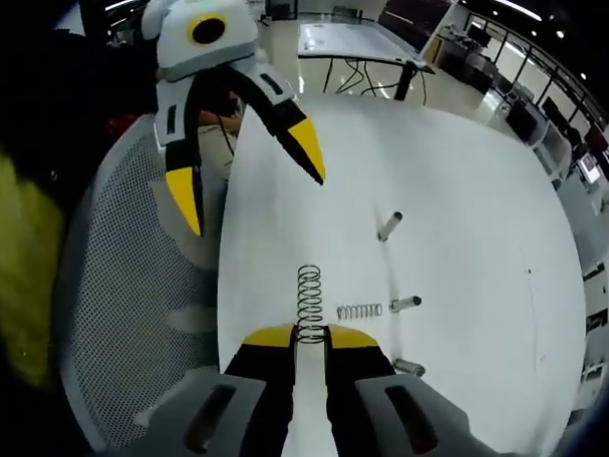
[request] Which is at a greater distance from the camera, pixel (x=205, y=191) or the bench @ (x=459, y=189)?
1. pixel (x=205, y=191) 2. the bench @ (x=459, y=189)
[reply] 2. the bench @ (x=459, y=189)
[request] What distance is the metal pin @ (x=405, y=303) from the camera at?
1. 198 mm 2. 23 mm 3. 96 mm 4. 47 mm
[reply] 1. 198 mm
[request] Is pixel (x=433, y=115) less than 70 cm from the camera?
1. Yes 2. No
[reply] 1. Yes
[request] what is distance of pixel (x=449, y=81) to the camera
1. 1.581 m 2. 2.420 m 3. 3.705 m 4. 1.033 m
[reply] 2. 2.420 m
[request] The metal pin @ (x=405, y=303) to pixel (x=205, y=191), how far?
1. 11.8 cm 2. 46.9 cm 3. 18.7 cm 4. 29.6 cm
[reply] 4. 29.6 cm
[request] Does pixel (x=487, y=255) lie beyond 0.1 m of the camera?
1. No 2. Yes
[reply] 2. Yes
